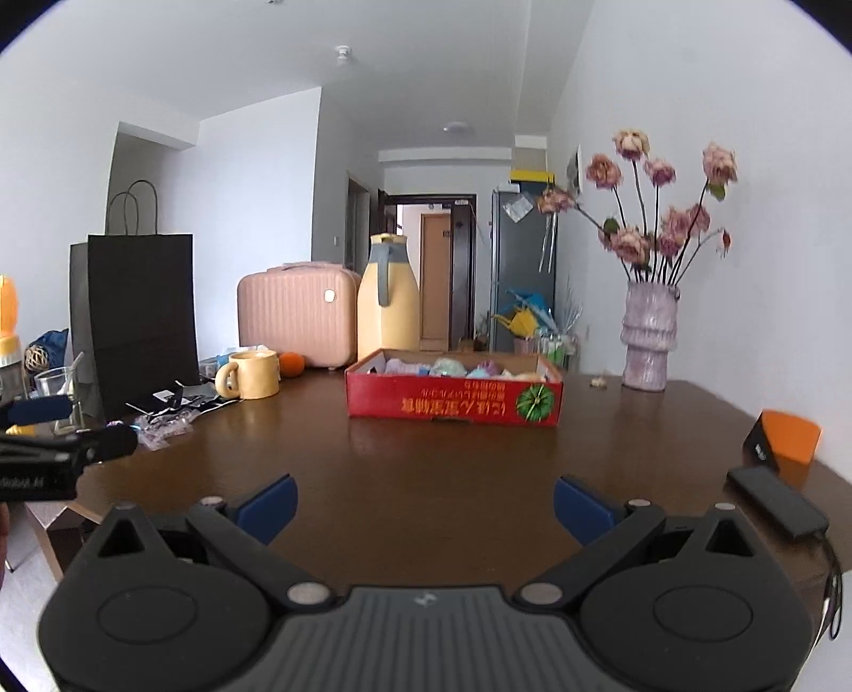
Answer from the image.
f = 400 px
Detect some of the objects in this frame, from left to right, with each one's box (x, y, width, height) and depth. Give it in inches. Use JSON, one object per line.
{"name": "black paper bag", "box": [70, 234, 129, 186], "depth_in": 21.9}
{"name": "yellow mug", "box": [215, 350, 64, 49], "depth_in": 26.6}
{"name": "pink suitcase", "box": [237, 262, 124, 106], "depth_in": 34.7}
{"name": "orange fruit", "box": [278, 352, 28, 25], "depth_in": 33.2}
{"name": "red cardboard box", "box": [345, 349, 218, 77], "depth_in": 23.5}
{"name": "yellow thermos jug", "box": [357, 234, 63, 125], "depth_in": 31.9}
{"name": "gray refrigerator", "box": [489, 192, 69, 160], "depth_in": 126.5}
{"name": "dried pink flower", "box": [536, 187, 40, 26], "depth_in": 26.6}
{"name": "dried pink flower", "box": [586, 153, 36, 37], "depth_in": 25.3}
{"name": "dried pink flower", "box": [610, 226, 40, 40], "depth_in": 24.8}
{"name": "dried pink flower", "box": [613, 130, 37, 31], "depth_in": 23.4}
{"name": "pink ceramic vase", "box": [621, 281, 58, 111], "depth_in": 30.0}
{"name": "dried pink flower", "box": [644, 159, 32, 28], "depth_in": 21.9}
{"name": "dried pink flower", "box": [657, 233, 26, 26], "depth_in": 25.4}
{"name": "dried pink flower", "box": [661, 206, 31, 39], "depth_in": 24.2}
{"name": "dried pink flower", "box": [686, 204, 25, 31], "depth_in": 24.2}
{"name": "dried pink flower", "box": [703, 142, 35, 44], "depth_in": 19.1}

